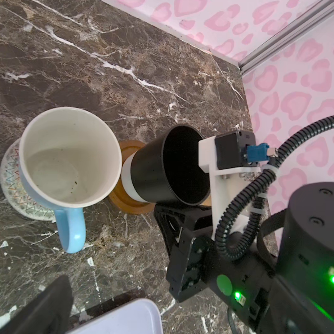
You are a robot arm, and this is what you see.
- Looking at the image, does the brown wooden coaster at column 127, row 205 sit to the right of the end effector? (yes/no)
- No
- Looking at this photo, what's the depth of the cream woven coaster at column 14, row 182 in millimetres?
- Approximately 233 mm.
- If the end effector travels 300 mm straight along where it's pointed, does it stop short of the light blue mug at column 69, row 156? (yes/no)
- No
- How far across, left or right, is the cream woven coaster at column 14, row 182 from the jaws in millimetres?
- Something like 171 mm left.
